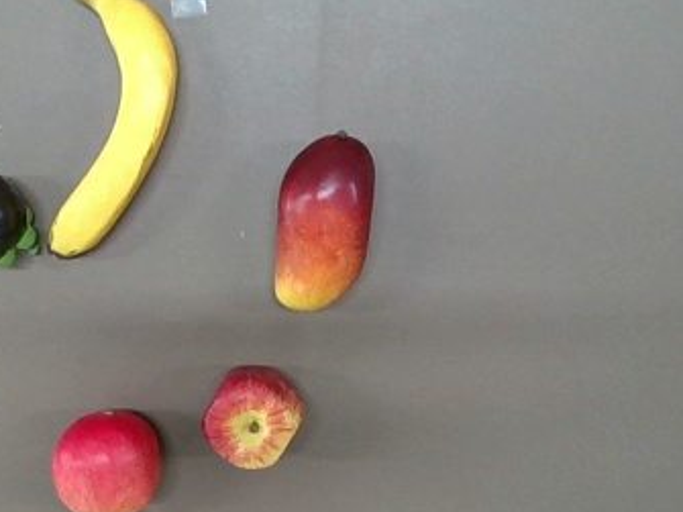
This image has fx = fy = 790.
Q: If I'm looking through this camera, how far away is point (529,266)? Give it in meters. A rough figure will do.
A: About 0.59 meters
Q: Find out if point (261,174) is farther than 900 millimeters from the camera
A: No
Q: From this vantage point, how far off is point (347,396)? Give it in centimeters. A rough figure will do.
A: About 59 centimeters
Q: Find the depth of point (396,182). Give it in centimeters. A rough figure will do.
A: About 57 centimeters
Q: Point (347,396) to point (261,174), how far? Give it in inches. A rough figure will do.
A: About 7 inches
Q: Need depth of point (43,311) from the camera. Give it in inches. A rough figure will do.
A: About 22 inches
